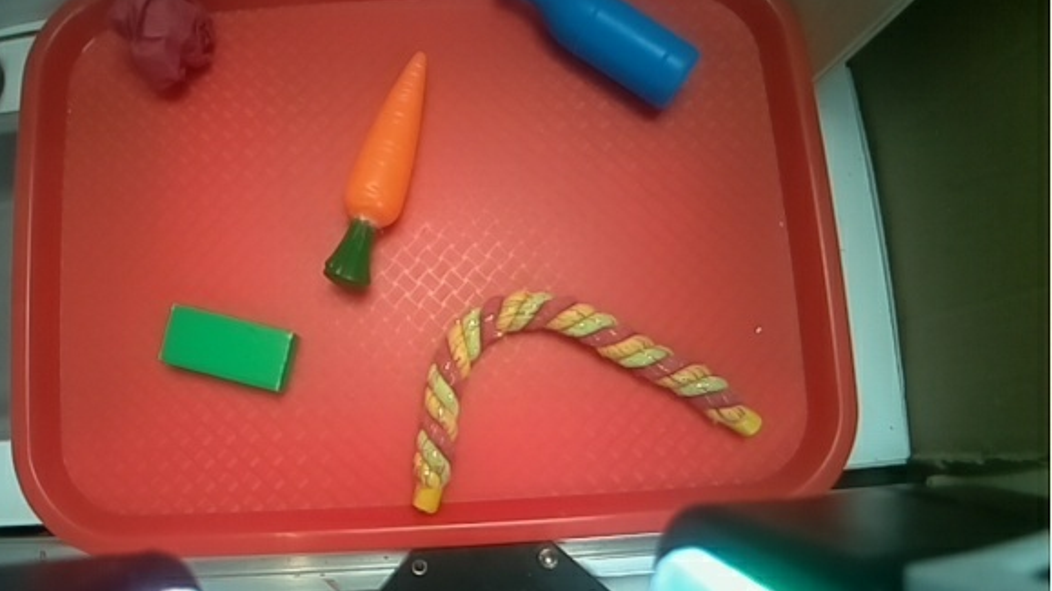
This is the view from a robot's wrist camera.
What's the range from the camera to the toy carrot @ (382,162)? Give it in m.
0.291

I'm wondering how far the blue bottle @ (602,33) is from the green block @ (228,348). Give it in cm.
24.1

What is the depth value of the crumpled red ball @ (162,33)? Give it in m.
0.287

